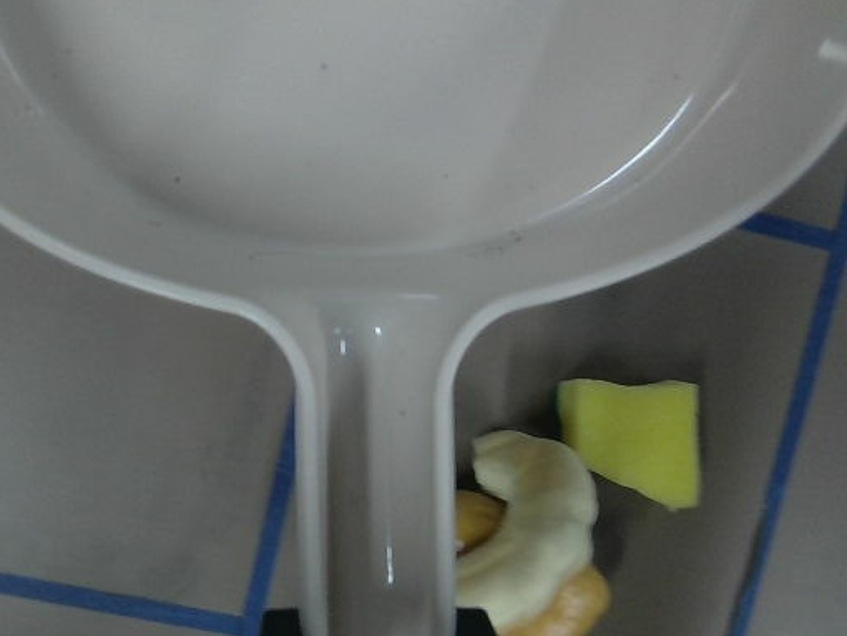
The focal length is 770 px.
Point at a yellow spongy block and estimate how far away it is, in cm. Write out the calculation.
Location: (635, 435)
Opposite edges: (564, 441), (698, 445)
Span in pixels = √((698 − 564)² + (445 − 441)²) = 134 px
True span ≈ 5.8 cm
Distance = focal length × true span / span in pixels = 770 × 5.8 / 134 = 33.3 cm
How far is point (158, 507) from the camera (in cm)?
35.2
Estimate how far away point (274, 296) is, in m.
0.15
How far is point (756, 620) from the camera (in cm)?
38.1
